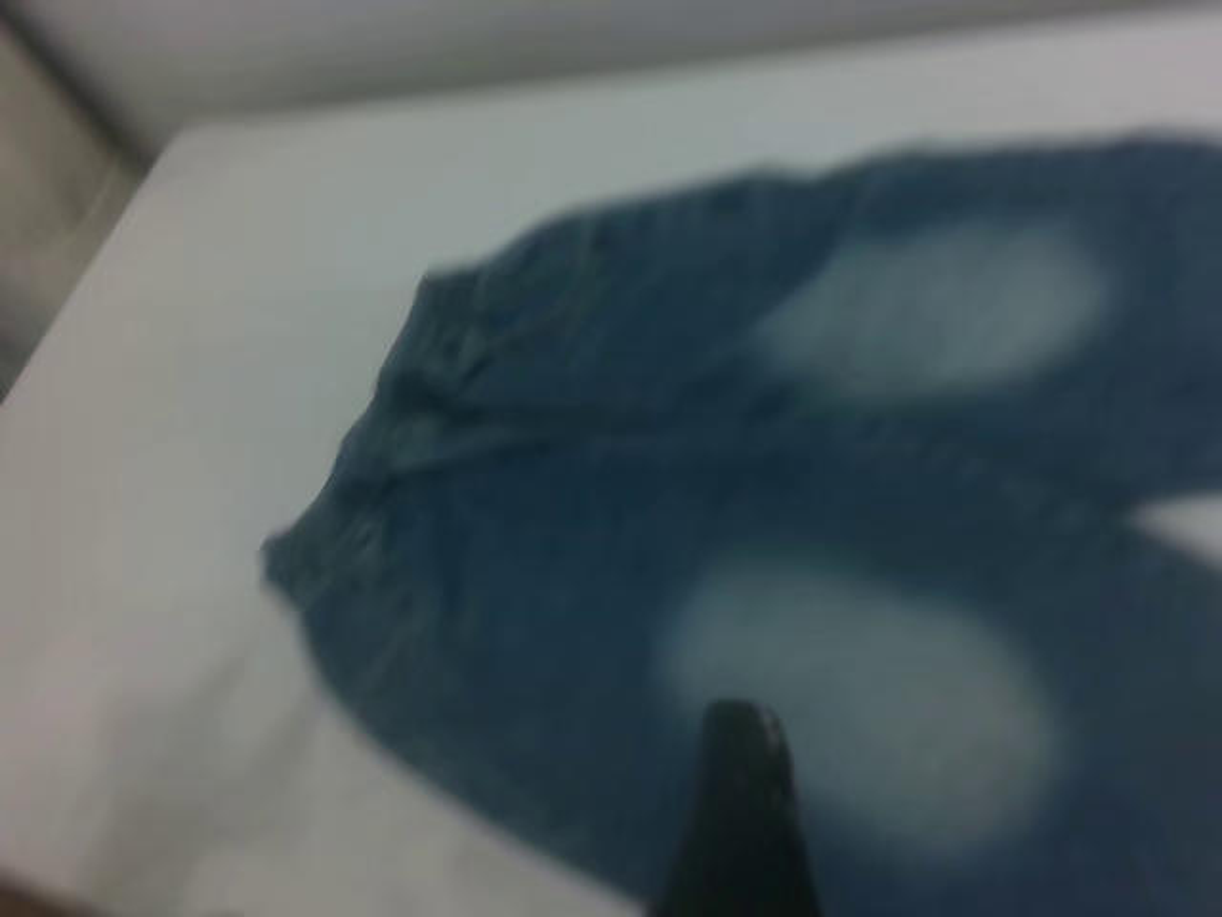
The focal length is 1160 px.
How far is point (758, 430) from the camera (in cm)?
57.9
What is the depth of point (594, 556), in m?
0.582
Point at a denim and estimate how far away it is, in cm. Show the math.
Pixel: (804, 447)
Endpoints: (291, 528), (1127, 528)
Apparent span = 1127 - 291 = 836 px
Real span ~ 43.9 cm
Depth = focal length * real span / apparent span = 1160 * 43.9 / 836 = 60.9 cm
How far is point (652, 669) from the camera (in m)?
0.534
